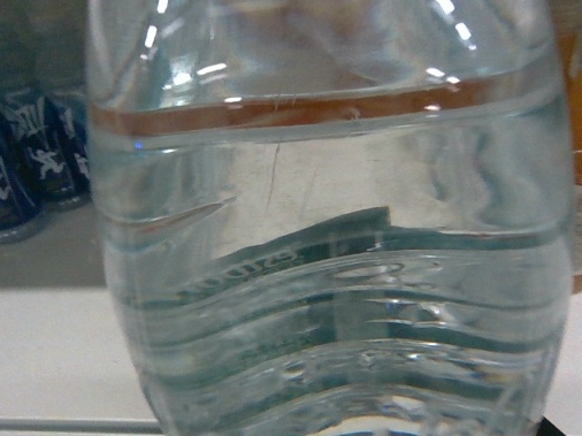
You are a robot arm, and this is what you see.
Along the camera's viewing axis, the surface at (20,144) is 20 inches out.
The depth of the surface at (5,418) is 13 inches.
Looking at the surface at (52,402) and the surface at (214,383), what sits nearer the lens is the surface at (214,383).
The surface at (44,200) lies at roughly 21 inches from the camera.
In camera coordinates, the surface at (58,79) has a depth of 18 inches.
